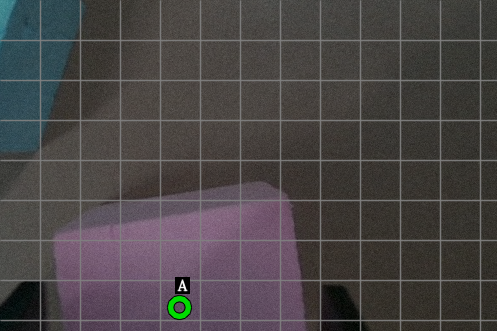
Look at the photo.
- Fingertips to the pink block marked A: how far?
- 3.9 cm.
